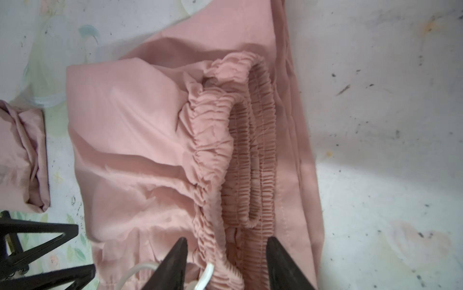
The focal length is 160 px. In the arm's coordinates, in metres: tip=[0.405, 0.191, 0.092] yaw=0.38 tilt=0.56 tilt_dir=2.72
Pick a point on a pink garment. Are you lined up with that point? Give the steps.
Pink garment: at (188, 134)
Where the gripper would land: (248, 211)
Gap right in the picture ~ -0.041 m
Gap up in the picture ~ 0.061 m
Picture right, in the arm's axes = (cos(yaw), sin(yaw)) = (cos(0.38), sin(0.38)) = (0.929, 0.371)
Picture up, in the arm's axes = (-sin(yaw), cos(yaw)) = (-0.371, 0.929)
Move = gap right * picture right + gap up * picture up = -0.041 * (0.929, 0.371) + 0.061 * (-0.371, 0.929) = (-0.061, 0.041) m
Target = tip + move = (0.405, 0.191) + (-0.061, 0.041) = (0.344, 0.232) m
Length of the move = sqrt((-0.061)**2 + 0.041**2) = 0.073 m
Lined up (within 0.02 m)? 0.073 >= 0.02, so no
